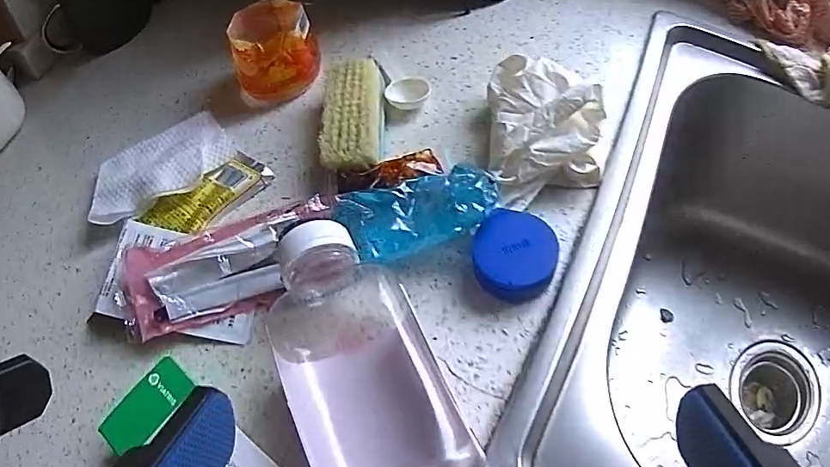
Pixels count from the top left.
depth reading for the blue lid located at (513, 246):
26 cm
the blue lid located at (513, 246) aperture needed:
4 cm
